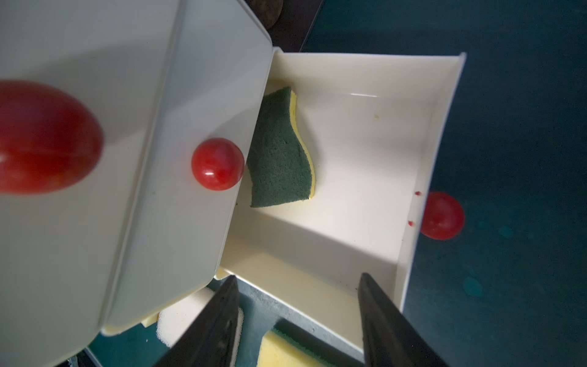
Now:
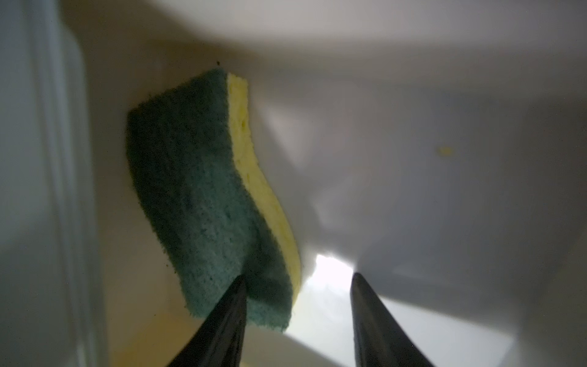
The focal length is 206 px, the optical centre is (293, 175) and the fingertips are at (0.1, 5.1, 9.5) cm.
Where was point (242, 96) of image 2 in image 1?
[294, 101]
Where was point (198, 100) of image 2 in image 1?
[279, 98]
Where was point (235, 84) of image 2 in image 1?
[292, 95]
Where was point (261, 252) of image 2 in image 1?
[299, 157]
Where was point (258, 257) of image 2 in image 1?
[297, 160]
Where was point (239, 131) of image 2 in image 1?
[292, 112]
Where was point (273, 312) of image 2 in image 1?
[303, 190]
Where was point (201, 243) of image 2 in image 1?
[269, 161]
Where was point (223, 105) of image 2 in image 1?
[288, 100]
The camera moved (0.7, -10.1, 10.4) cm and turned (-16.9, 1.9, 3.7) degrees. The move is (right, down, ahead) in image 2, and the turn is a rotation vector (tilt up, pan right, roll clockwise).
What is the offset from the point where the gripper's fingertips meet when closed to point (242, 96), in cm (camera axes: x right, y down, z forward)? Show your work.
Same point in image 1: (294, 101)
Lens distortion: small, but non-square pixels can throw off triangulation
Depth ≈ 9.3 cm
Right of the camera ≈ -2.3 cm
Down from the camera ≈ -3.3 cm
Offset = (right, down, depth) - fingertips = (-2.3, -3.3, 9.3) - (0.1, 5.1, 9.5) = (-2.4, -8.4, -0.2) cm
Between the fingers? no
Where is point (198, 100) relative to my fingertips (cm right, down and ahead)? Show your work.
Same point in image 1: (279, 98)
Lens distortion: small, but non-square pixels can throw off triangulation
Depth ≈ 9.0 cm
Right of the camera ≈ -4.2 cm
Down from the camera ≈ -3.1 cm
Offset = (right, down, depth) - fingertips = (-4.2, -3.1, 9.0) - (0.1, 5.1, 9.5) = (-4.3, -8.2, -0.5) cm
Between the fingers? no
